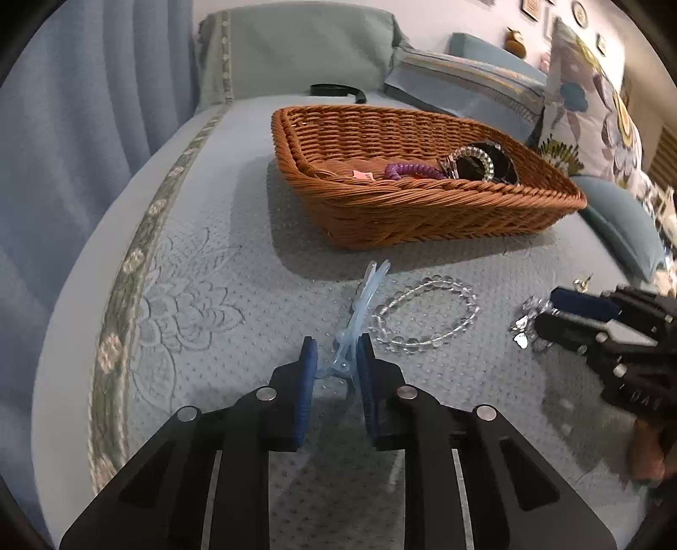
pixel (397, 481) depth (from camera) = 0.086 m.
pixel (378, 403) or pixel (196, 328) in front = Pixel (378, 403).
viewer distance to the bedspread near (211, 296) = 0.148 m.
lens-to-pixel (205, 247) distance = 0.177 m.
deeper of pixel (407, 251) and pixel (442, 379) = Pixel (407, 251).
